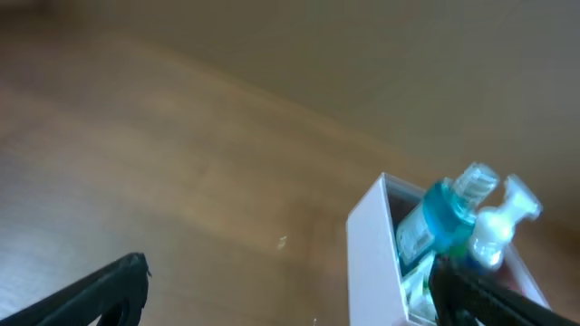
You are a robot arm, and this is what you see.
Pixel 478,19 — depth? Answer in mm. -> 500 millimetres
how far is pixel 75,84 from pixel 307,69 in real life
Answer in mm. -> 395 millimetres
How far away does pixel 290,226 sit from the point where this was shot? Answer in mm. -> 386 millimetres
Looking at this photo, what's the depth of pixel 343,274? Answer in mm. -> 360 millimetres
Pixel 307,69 — depth? Answer in mm. -> 591 millimetres
